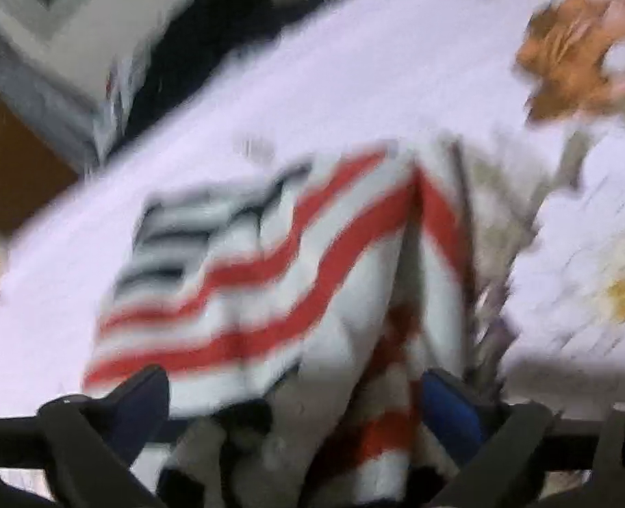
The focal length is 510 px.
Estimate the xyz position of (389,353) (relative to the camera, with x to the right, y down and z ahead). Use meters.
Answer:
(0.031, 0.040, 0.203)

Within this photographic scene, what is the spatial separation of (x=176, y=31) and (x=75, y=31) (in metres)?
0.81

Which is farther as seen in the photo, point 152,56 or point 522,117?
point 152,56

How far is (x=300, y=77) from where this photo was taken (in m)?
0.41

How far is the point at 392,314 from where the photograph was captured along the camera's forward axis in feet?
0.71

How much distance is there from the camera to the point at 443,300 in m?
0.21

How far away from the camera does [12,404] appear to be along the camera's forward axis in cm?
44.1

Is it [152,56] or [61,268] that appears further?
[152,56]

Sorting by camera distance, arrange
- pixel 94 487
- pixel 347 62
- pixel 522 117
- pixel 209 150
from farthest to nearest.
pixel 209 150 > pixel 347 62 > pixel 522 117 > pixel 94 487

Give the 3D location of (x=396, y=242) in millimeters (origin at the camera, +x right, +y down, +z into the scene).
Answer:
(36, -5, 220)

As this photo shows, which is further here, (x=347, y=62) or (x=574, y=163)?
(x=347, y=62)

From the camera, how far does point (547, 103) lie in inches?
9.50

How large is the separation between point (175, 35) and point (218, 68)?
0.24 m

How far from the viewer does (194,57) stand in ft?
3.70

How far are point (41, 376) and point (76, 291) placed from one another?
9.1cm

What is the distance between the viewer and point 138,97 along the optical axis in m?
1.22

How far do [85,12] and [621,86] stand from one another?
1.94 meters

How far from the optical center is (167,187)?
45.0 cm

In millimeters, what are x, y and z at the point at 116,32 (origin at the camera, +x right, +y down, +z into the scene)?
(-739, -844, 1714)

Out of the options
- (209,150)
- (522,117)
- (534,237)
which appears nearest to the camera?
(534,237)

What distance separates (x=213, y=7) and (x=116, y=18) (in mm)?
750

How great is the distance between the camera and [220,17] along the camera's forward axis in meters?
1.15

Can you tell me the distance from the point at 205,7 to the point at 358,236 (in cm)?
117.3
